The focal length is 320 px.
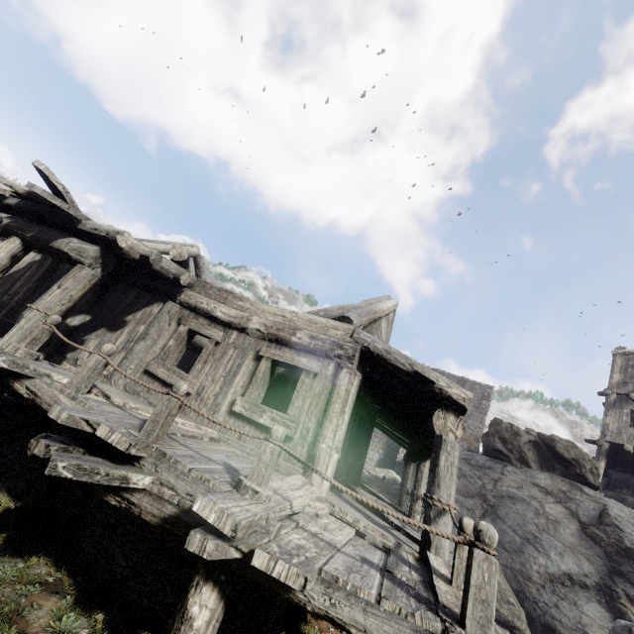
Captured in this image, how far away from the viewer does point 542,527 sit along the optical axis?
11586 millimetres

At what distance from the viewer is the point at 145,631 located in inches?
183

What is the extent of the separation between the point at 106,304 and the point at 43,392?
446 cm

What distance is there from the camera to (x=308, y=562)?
9.15 feet

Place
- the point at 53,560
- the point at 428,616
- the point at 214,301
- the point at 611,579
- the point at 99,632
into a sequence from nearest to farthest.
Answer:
the point at 428,616
the point at 99,632
the point at 53,560
the point at 214,301
the point at 611,579

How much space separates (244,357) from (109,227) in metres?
3.52

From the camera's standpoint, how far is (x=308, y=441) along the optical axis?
5641mm

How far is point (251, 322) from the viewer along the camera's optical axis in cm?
699

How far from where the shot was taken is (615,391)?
17219mm

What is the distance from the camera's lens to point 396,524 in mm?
6188

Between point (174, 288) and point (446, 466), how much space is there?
23.2 ft

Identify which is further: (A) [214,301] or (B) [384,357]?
(A) [214,301]

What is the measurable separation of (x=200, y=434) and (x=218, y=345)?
2.16 metres

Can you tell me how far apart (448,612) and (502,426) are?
15320 millimetres

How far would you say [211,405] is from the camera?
630 centimetres

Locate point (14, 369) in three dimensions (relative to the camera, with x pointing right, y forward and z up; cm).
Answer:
(-417, 437, -73)

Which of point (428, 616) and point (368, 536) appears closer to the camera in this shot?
point (428, 616)

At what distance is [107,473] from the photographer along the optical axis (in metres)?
3.22

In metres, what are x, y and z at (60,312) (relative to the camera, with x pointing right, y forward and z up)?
(-4.49, 5.55, 0.08)

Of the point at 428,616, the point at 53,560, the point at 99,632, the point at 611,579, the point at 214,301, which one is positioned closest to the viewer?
the point at 428,616

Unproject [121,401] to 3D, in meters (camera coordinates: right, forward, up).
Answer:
(-3.08, 4.99, -1.33)

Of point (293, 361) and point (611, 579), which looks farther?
point (611, 579)

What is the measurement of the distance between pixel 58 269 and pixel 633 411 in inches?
1018
